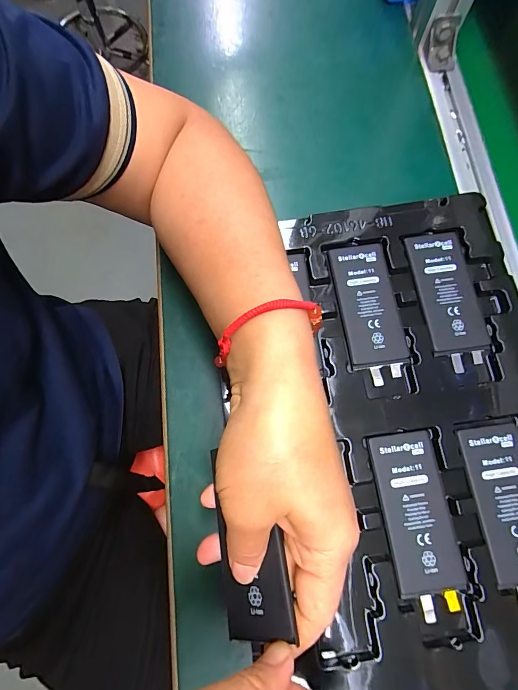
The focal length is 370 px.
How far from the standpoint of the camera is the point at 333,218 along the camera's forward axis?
30.1cm

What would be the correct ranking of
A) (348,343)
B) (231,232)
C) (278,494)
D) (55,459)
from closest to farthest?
(278,494), (231,232), (348,343), (55,459)

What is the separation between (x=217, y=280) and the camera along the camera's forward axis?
206mm

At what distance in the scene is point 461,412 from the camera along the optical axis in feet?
0.85

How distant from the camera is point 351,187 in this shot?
0.38 m

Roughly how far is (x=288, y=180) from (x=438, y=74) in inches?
8.40

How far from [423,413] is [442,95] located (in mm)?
373

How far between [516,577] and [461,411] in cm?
10.5

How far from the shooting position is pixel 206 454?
0.30m

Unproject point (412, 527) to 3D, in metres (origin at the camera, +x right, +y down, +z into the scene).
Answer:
(0.099, 0.118, 0.241)

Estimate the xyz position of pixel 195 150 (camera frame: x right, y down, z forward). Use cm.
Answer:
(-4.2, -13.0, 24.8)

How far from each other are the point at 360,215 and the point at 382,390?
0.14m

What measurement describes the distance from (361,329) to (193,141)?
0.18m

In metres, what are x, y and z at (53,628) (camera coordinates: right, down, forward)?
(-0.214, 0.295, 0.386)

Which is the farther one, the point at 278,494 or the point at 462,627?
the point at 462,627

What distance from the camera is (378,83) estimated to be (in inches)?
16.09

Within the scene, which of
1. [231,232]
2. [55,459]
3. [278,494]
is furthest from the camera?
[55,459]

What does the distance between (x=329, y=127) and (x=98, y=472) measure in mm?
413

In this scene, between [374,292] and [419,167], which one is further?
[419,167]

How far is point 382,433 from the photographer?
0.26 meters

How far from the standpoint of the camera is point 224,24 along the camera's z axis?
463 millimetres

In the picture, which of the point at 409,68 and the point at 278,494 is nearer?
the point at 278,494

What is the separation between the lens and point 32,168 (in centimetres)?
20.3
